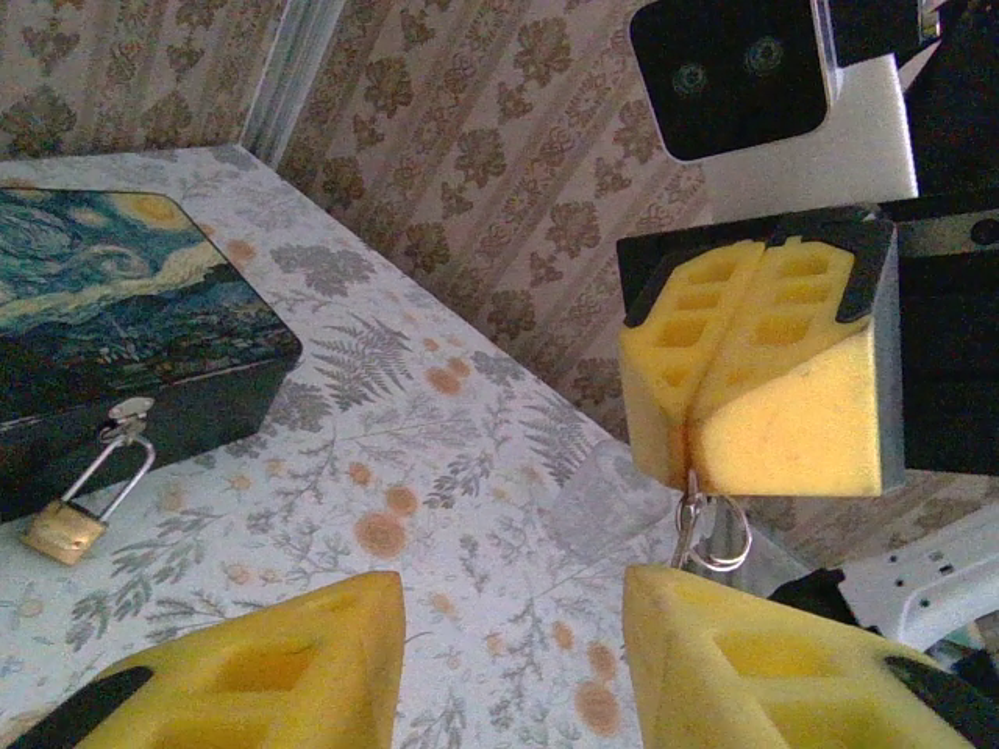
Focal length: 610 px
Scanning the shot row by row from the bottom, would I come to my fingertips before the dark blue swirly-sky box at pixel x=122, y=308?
yes
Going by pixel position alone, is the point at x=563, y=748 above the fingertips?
no
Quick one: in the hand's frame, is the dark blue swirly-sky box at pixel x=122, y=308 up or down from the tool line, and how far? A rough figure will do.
down 47 mm
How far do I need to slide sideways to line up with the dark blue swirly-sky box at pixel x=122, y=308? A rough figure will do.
left 227 mm
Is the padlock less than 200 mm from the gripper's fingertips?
no
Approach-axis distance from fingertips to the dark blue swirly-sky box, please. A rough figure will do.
264 mm
